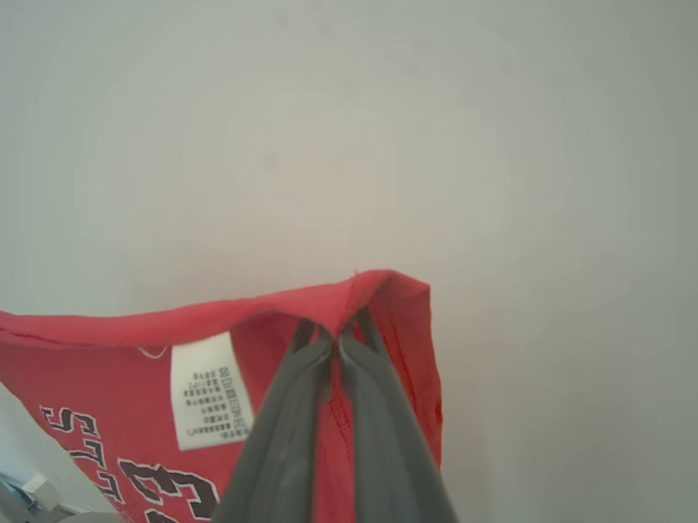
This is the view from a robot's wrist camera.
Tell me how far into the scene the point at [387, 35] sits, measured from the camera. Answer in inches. 10 inches
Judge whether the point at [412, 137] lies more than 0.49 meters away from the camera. no
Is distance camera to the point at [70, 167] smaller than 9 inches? no
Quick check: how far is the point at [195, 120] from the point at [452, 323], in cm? 29 centimeters
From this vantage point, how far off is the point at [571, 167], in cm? 22 centimeters
